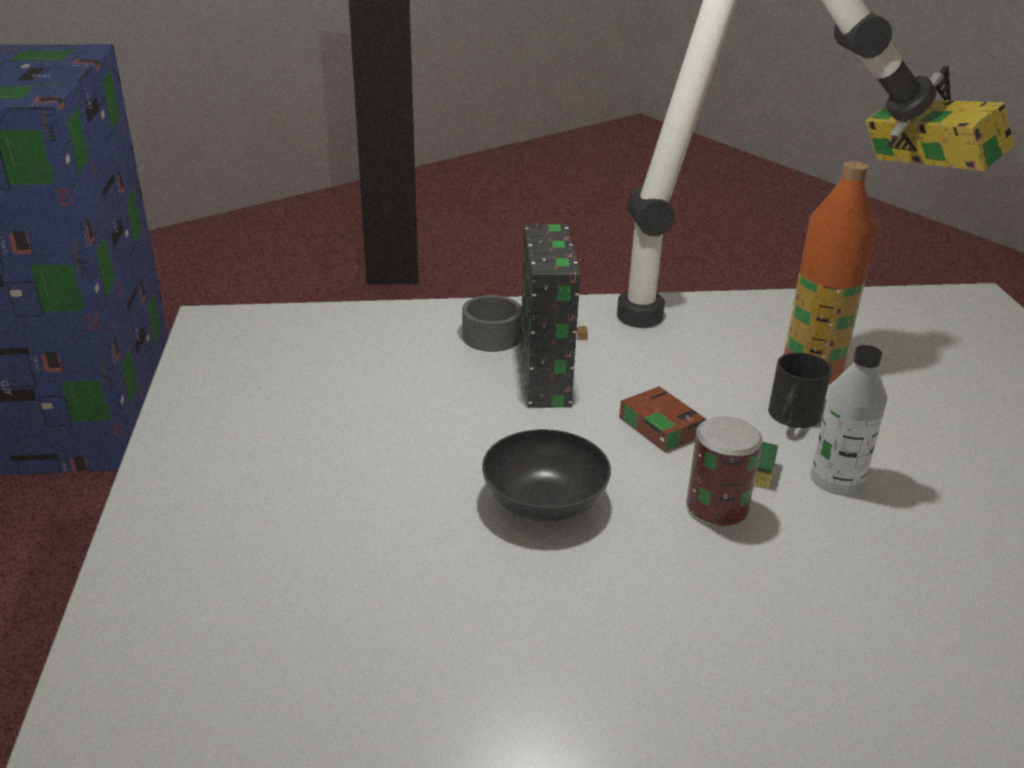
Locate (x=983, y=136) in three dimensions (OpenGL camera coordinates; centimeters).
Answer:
(66.3, 34.8, -139.4)

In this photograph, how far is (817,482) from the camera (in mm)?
1217

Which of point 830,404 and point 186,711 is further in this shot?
point 830,404

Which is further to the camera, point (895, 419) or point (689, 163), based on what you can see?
point (689, 163)

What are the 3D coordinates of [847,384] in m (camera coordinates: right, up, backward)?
(0.388, -0.001, -1.145)

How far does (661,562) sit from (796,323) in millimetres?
473

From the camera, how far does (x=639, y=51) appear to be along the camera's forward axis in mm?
4506

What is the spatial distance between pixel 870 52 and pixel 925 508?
0.633 m

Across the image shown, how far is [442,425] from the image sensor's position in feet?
4.305

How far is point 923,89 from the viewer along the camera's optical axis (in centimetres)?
142.4

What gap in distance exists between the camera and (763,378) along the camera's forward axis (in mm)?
1429

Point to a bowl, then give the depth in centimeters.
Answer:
(546,474), 121.8 centimeters

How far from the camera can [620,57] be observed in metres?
4.450

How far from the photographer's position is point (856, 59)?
12.155ft

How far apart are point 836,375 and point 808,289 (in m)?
0.143

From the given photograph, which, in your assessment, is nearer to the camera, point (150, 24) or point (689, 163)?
point (150, 24)

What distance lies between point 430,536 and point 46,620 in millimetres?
1147

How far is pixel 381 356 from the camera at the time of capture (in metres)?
1.458

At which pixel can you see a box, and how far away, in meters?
[947, 135], 1.429 meters
